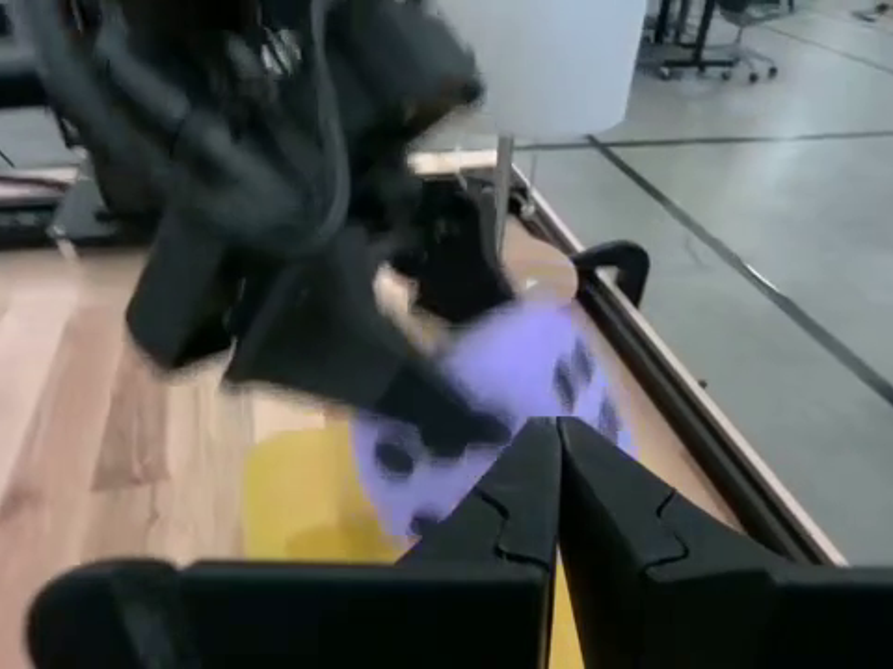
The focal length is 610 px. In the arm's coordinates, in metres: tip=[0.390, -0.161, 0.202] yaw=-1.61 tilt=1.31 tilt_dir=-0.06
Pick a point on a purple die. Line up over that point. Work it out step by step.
Purple die: pixel (501, 402)
Spot straight below the gripper: below the picture
Gap right in the picture ≈ -0.007 m
Gap up in the picture ≈ 0.068 m
Picture right, in the arm's axes = (cos(yaw), sin(yaw)) = (cos(-1.61), sin(-1.61)) = (-0.039, -0.999)
Picture up, in the arm's axes = (-sin(yaw), cos(yaw)) = (0.999, -0.039)
Move = gap right · picture right + gap up · picture up = -0.007 · (-0.039, -0.999) + 0.068 · (0.999, -0.039) = (0.068, 0.004) m
Target = tip + move = (0.390, -0.161) + (0.068, 0.004) = (0.458, -0.157) m
Distance to move = √(0.068² + 0.004²) = 0.068 m
Lined up to begin with (within 0.02 m)? 0.068 ≥ 0.02, so no
